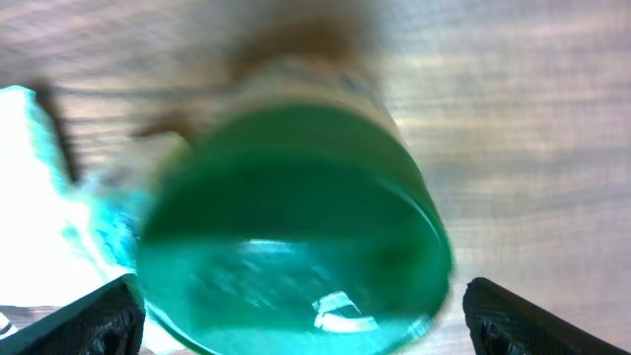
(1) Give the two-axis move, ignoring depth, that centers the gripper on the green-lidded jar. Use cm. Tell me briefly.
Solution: It needs 0.4 cm left and 2.6 cm up.
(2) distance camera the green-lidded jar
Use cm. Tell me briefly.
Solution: 7.0 cm or so.
